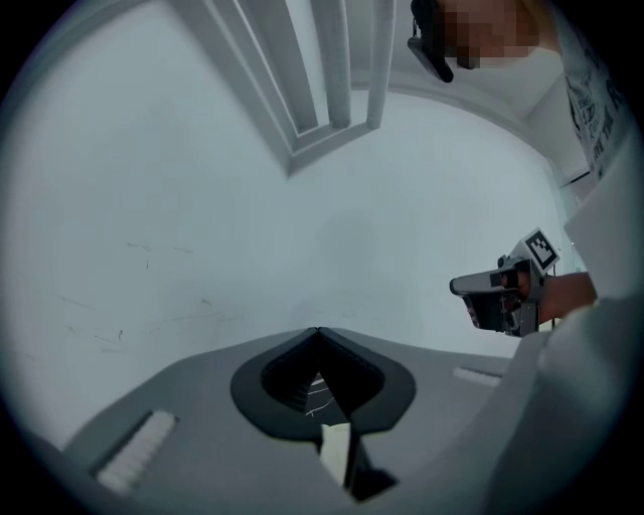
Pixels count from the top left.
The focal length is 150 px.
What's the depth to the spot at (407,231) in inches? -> 26.4 inches.
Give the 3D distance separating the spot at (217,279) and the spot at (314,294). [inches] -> 17.0 inches.
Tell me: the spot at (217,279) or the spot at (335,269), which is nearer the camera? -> The spot at (217,279).
